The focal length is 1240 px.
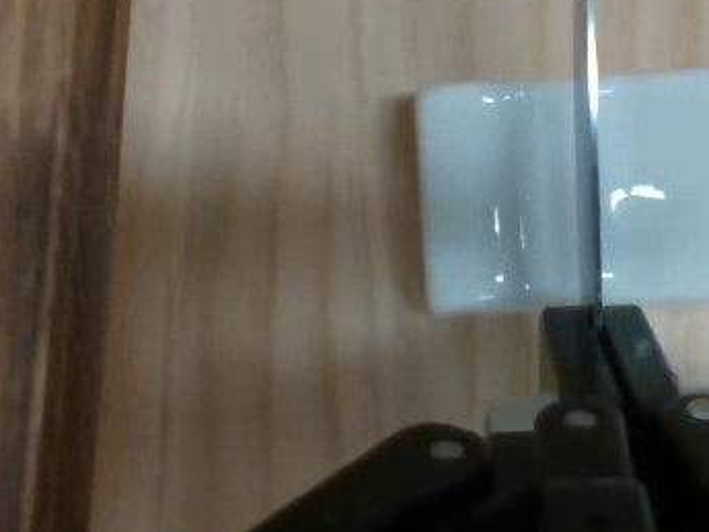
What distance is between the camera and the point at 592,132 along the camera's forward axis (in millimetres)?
216

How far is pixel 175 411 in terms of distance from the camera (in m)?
0.248

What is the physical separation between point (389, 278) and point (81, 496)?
10.0 centimetres

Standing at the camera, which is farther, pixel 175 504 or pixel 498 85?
pixel 175 504

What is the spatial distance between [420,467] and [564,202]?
0.092m

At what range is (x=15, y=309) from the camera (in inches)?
5.75

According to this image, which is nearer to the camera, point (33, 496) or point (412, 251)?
point (33, 496)

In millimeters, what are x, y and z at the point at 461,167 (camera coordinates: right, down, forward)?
(19, -18, 223)

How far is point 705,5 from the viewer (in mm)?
238

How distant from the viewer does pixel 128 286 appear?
0.252 meters

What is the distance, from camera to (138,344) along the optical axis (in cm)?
25.0

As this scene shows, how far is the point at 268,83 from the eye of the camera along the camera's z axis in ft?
0.822

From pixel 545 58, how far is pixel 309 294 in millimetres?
66

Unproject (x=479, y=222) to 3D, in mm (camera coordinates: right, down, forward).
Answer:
(23, -8, 223)

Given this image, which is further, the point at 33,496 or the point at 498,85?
the point at 498,85

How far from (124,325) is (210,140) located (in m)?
0.041

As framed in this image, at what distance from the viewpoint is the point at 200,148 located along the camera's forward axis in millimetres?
252

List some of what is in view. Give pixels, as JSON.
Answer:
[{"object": "blade", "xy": [584, 7]}]
